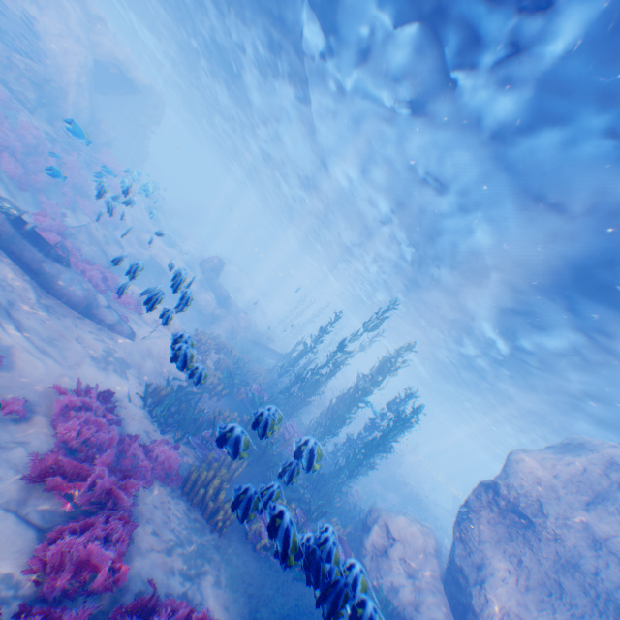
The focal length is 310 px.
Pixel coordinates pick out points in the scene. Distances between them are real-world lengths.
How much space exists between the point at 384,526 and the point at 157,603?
8.21 metres

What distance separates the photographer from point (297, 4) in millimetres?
11469

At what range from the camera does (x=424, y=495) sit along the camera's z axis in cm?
3347

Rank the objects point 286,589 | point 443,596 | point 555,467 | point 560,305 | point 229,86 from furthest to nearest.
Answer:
1. point 229,86
2. point 560,305
3. point 555,467
4. point 443,596
5. point 286,589

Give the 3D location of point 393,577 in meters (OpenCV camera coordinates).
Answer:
(2.41, 7.71, 8.92)

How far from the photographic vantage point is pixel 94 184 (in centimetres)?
1938

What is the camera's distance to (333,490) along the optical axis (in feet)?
39.2

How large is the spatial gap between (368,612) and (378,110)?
1446cm

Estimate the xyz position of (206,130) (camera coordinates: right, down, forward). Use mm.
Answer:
(-13833, -24093, 41562)

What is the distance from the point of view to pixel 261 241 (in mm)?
69000

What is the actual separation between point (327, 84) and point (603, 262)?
12352mm

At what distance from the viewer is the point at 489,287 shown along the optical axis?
1504cm

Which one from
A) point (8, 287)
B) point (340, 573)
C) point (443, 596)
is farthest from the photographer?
point (443, 596)

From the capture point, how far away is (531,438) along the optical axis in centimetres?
2712

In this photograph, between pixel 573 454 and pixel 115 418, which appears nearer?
pixel 115 418

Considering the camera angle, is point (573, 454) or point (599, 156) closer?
point (599, 156)

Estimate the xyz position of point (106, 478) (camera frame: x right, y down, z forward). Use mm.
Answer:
(-3356, 2766, 5102)

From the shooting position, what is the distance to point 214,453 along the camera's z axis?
8461 millimetres

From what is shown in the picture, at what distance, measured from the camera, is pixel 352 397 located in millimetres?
13695

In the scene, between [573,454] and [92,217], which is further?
[92,217]

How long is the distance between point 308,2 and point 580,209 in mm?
11357

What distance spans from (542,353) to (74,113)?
29847 mm

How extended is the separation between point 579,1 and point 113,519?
39.4 ft
